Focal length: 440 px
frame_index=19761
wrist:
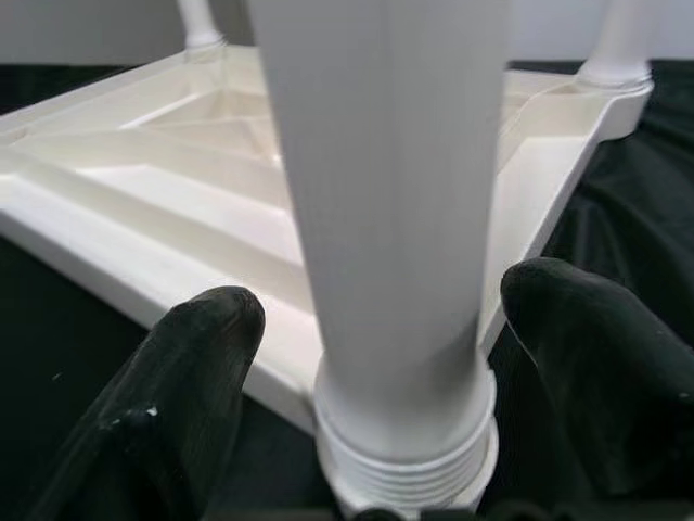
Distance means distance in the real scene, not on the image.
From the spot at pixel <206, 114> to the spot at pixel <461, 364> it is 37.6 centimetres.
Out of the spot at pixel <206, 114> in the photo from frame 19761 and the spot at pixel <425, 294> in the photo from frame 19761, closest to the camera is the spot at pixel <425, 294> in the photo from frame 19761.
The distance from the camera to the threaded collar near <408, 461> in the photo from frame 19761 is 9.2 centimetres.
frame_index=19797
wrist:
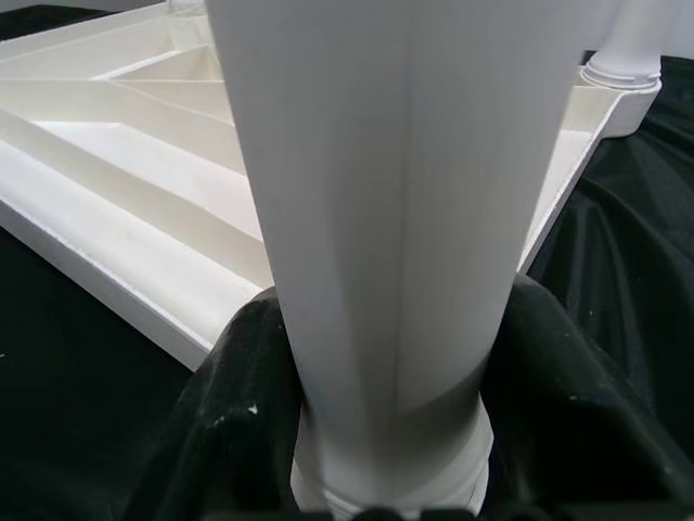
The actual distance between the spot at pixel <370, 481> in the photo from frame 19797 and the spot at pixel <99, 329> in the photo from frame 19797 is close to 13.2 centimetres.
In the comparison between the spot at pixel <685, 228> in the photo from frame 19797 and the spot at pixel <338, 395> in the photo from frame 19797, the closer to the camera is the spot at pixel <338, 395> in the photo from frame 19797.
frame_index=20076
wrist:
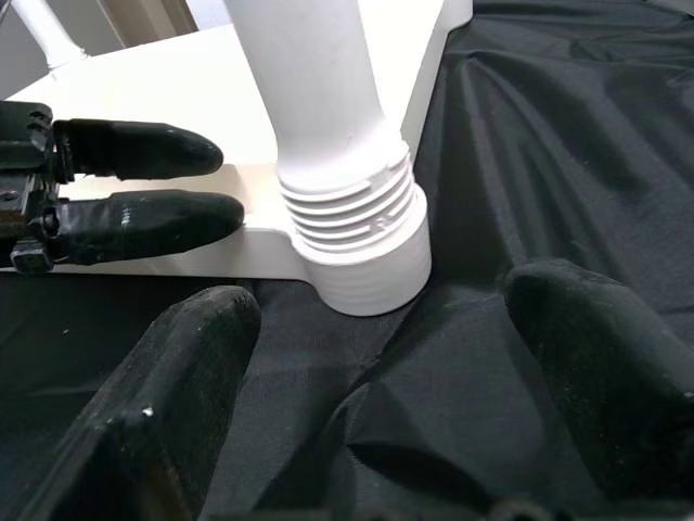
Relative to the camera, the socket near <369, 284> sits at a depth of 16.6 centimetres.
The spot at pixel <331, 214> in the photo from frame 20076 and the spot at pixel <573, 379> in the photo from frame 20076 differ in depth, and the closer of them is the spot at pixel <573, 379> in the photo from frame 20076.
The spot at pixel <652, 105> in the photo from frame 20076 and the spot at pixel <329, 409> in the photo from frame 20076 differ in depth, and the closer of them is the spot at pixel <329, 409> in the photo from frame 20076.
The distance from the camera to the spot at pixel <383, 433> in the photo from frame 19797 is 6.9 centimetres.
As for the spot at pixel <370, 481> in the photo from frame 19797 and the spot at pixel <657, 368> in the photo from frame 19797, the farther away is the spot at pixel <657, 368> in the photo from frame 19797.
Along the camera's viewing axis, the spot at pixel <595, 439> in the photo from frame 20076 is 7.0 centimetres out.
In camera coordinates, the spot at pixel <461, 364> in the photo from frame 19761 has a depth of 8.3 centimetres.
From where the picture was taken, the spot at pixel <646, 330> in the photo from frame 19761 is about 6.4 centimetres away.
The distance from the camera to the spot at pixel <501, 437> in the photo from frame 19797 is 6.7 centimetres.
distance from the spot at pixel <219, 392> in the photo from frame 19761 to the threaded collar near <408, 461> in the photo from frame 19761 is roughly 4.5 centimetres
